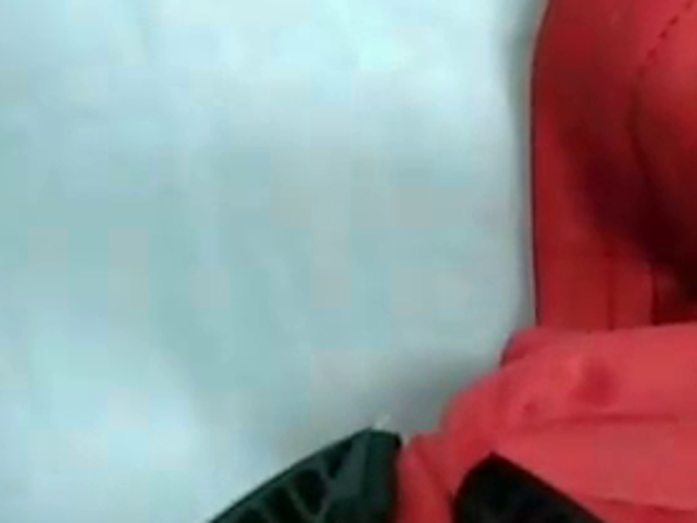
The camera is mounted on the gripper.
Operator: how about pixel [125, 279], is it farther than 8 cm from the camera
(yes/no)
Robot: Yes.
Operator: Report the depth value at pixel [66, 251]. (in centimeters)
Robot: 16.8
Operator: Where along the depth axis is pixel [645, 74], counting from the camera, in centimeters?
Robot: 14.0
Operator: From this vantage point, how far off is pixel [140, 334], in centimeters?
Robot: 17.2
